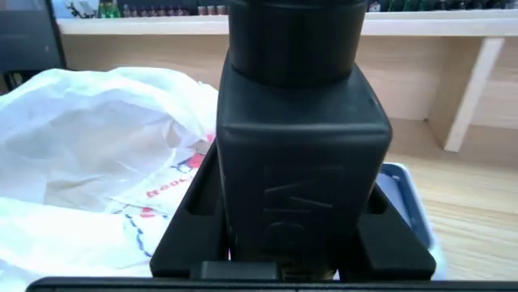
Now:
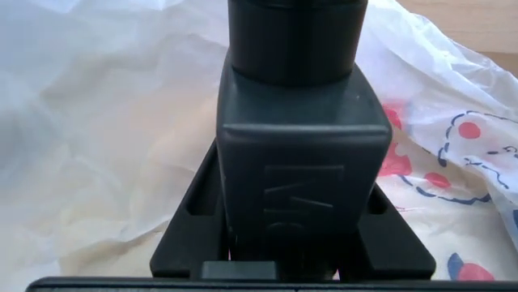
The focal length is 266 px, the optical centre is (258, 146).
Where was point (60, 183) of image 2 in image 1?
[53, 151]
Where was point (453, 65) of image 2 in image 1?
hidden
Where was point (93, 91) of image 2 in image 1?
[72, 120]
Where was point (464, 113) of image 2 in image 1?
hidden
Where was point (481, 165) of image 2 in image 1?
hidden
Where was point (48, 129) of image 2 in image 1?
[53, 131]
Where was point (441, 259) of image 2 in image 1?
hidden
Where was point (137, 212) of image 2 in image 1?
[83, 170]
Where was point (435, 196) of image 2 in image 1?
hidden
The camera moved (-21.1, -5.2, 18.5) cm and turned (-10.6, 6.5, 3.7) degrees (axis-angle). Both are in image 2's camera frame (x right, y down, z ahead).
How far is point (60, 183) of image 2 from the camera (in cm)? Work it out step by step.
In image 1: (53, 151)
Lens distortion: small
Corrected for the turn = (53, 151) rotated by (10.6, -6.5, -3.7) degrees = (-3, 115)
Shift in y = 115 - 183 = -68 px
Pixels from centre = 115 - 146 = -31 px
Depth = (focal length * move down - pixels from centre * move ahead) / shift = (266 * (-5.2) - (-31) * 18.5) / (-68) = (-1383.2 - (-573.5)) / (-68) = -809.7 / (-68) = 11.9 cm
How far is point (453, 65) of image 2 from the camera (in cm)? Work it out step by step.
In image 1: hidden, so can't triangulate
Depth ~ 16.4 cm
